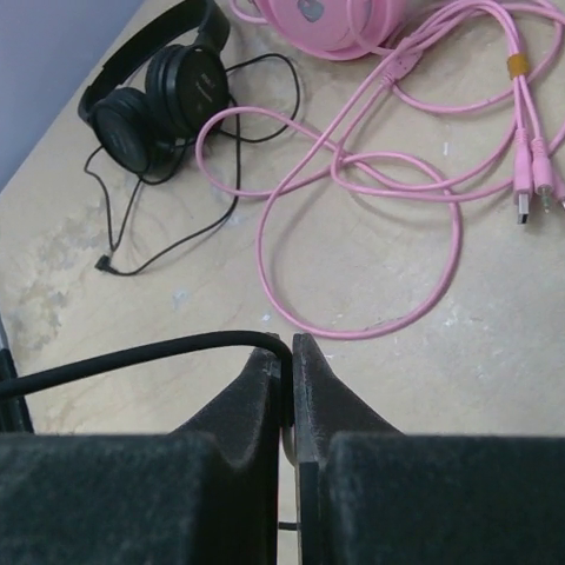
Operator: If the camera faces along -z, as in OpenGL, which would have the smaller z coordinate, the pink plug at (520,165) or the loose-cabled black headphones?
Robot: The loose-cabled black headphones
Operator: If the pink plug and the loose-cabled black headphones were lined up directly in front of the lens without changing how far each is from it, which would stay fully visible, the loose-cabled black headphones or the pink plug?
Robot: The pink plug
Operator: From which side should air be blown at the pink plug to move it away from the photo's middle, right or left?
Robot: Left
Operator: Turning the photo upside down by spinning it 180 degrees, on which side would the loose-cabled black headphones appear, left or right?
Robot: Right
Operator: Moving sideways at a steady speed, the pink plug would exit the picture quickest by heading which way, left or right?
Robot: Right
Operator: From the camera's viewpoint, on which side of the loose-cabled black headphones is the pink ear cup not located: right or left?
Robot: Left
